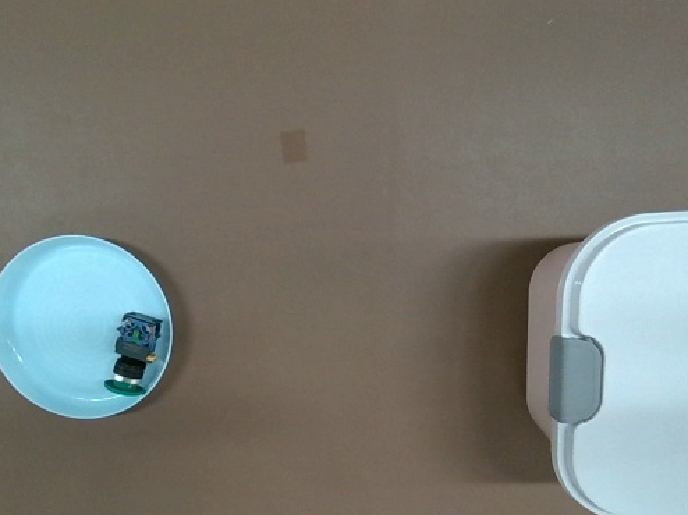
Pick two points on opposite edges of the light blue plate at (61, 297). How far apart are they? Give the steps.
Actual size ≈ 18.5 cm
Edge pixels: (79, 235), (79, 418)
Size in the image = 418 - 235 = 183 px
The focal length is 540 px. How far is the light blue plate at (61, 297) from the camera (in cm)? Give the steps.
Distance = focal length × actual size / size in the image = 540 × 18.5 / 183 = 54.6 cm
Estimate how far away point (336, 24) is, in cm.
50.4
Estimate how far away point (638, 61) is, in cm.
50.5
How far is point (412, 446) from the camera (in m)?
0.567
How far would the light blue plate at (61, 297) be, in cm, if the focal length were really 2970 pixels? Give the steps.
Distance = focal length × actual size / size in the image = 2970 × 18.5 / 183 = 300.2 cm
